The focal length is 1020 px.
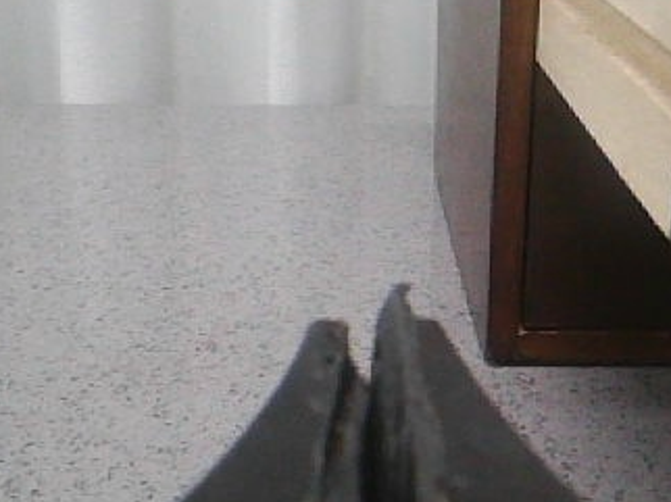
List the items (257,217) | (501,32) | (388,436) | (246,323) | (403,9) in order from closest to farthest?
1. (388,436)
2. (501,32)
3. (246,323)
4. (257,217)
5. (403,9)

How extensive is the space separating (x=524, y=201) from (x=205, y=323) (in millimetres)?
141

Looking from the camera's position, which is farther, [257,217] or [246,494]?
[257,217]

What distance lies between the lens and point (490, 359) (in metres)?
0.38

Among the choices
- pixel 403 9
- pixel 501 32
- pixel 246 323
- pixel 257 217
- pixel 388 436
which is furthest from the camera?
pixel 403 9

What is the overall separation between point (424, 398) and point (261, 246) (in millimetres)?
415

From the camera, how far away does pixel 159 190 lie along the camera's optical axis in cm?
59.6

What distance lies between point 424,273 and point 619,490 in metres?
0.18

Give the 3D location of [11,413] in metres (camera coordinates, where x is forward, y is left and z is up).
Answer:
(0.357, 0.109, -0.054)

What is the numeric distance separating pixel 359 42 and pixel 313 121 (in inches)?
3.30

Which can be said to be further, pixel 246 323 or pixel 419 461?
pixel 246 323

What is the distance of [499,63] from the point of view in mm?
347

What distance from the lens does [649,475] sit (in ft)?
1.04

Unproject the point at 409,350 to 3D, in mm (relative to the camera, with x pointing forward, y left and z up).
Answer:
(106, -8, -10)

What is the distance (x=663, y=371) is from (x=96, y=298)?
23.4 centimetres

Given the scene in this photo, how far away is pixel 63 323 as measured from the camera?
0.42 metres

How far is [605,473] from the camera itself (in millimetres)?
319

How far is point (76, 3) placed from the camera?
30.45 inches

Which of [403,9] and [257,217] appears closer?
[257,217]

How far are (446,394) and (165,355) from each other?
1.018ft

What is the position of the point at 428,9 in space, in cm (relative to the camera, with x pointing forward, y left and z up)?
(77.8, -7.2, 18.7)

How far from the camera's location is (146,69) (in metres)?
0.80

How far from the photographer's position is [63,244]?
0.51m
